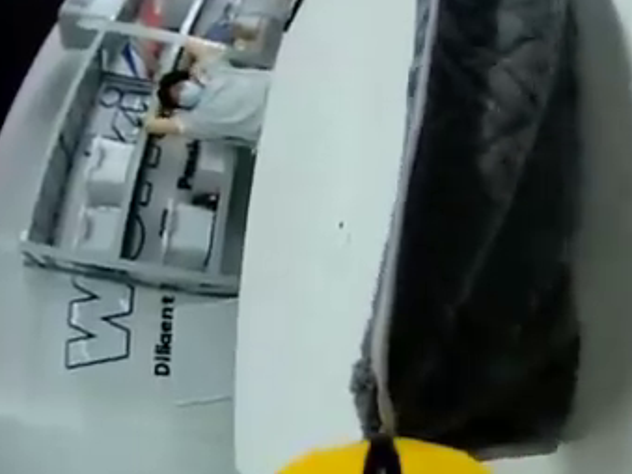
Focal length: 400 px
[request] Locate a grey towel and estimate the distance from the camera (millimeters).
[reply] [491, 185], 159 mm
